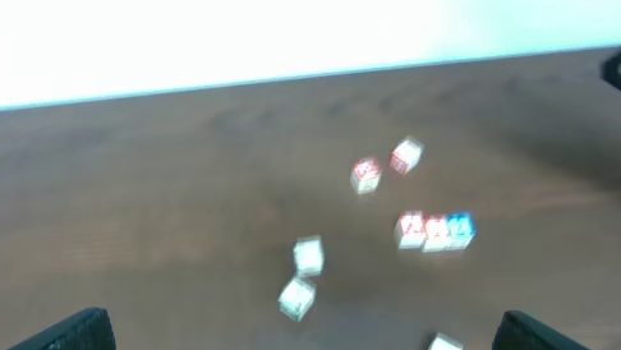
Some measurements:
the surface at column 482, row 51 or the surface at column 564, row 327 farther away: The surface at column 482, row 51
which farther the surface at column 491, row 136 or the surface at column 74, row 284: The surface at column 491, row 136
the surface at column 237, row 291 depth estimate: 51.1 centimeters
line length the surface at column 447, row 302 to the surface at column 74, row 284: 46.7 centimeters
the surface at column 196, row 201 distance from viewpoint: 59.6 centimeters
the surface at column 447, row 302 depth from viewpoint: 50.7 centimeters
